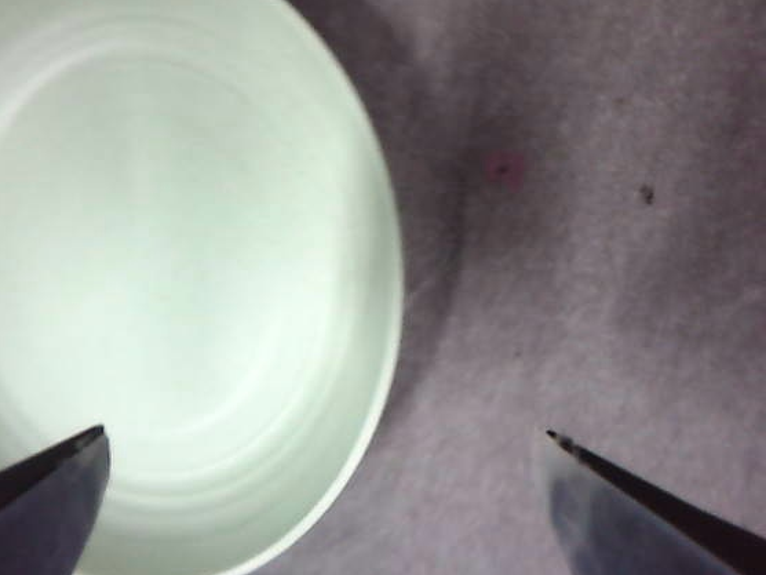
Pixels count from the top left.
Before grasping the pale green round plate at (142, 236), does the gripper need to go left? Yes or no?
Yes
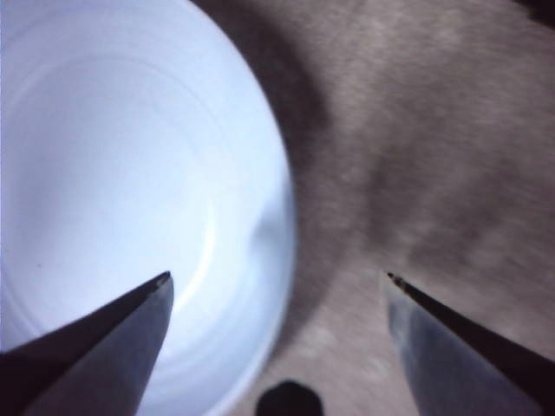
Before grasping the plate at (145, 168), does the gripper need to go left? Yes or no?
Yes
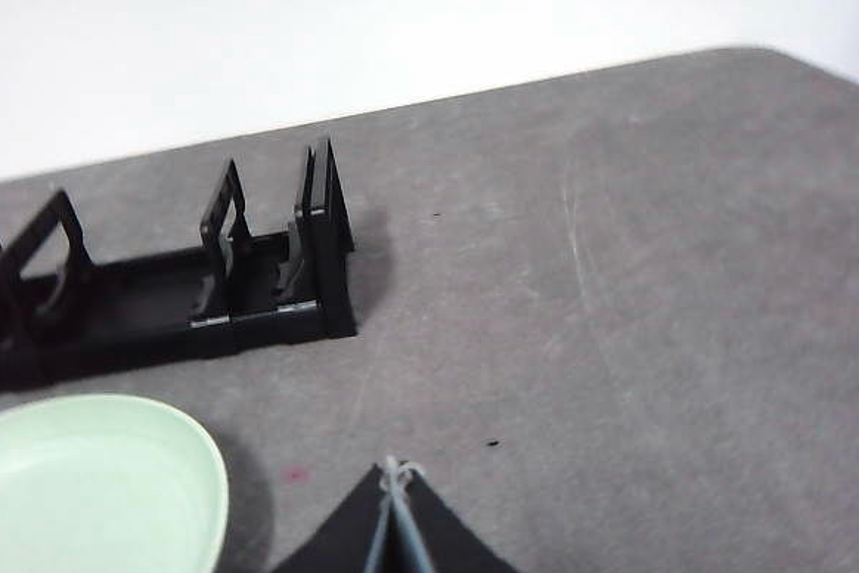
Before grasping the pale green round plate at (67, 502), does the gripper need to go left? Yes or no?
Yes
